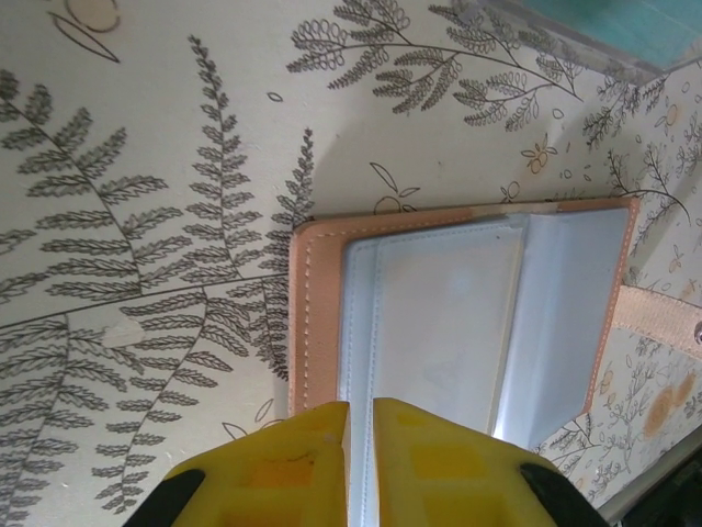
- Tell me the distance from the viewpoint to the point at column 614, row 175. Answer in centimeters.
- 17.5 centimeters
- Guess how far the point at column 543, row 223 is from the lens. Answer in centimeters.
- 13.8 centimeters
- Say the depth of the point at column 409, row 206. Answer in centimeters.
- 11.8 centimeters
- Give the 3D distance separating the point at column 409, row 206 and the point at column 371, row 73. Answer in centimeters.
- 3.6 centimeters
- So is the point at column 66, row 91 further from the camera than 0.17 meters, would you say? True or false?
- false
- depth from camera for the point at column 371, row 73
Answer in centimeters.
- 10.0 centimeters
